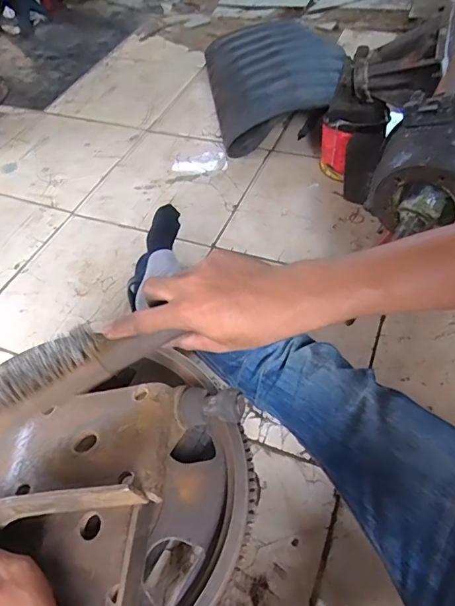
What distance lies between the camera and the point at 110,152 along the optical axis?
132.4 centimetres

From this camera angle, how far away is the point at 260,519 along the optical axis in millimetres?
691

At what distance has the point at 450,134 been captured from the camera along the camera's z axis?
0.585 metres

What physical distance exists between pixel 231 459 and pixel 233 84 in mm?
1323

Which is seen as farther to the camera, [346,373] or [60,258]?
[60,258]

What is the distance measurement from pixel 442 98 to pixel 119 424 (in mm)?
543

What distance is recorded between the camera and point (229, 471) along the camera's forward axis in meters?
0.407

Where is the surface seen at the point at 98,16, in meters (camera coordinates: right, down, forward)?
(-0.537, -1.199, 1.898)

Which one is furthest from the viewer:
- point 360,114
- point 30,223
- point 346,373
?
point 30,223

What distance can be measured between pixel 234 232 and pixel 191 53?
2.909 ft

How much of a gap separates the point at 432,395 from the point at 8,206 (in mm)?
1093

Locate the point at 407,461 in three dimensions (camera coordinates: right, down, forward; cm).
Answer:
(19.3, 17.1, 48.8)

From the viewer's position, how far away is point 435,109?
22.81 inches

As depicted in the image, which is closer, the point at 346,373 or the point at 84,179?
the point at 346,373

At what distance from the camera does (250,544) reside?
0.668 metres

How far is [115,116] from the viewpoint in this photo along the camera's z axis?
1439 mm

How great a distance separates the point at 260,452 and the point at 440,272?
1.693 ft

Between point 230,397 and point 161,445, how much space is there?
0.074 m

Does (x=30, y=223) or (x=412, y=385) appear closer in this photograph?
(x=412, y=385)

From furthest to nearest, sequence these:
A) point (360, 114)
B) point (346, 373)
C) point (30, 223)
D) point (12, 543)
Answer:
point (30, 223), point (360, 114), point (346, 373), point (12, 543)

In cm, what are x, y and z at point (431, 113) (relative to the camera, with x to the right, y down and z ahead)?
(26.2, -24.4, 58.5)

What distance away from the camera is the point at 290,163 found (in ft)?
4.076

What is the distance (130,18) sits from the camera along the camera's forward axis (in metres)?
1.853
